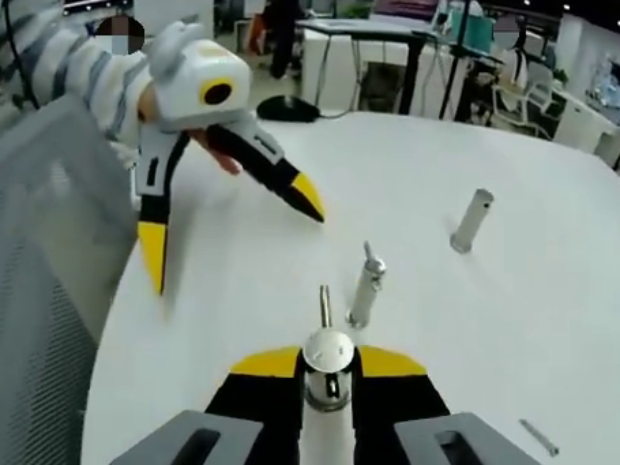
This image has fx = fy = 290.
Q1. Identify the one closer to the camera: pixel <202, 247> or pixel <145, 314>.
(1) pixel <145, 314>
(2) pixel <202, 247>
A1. 1

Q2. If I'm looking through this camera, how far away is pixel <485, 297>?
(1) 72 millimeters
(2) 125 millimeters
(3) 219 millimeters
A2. 3

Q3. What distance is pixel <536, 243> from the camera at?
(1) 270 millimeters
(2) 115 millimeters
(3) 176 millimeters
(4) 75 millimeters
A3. 1

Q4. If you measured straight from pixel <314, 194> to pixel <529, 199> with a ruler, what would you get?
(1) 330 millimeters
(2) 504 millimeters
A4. 1

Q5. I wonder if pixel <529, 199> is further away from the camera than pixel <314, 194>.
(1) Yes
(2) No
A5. 1

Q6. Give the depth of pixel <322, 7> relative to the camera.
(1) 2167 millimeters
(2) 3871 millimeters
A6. 2

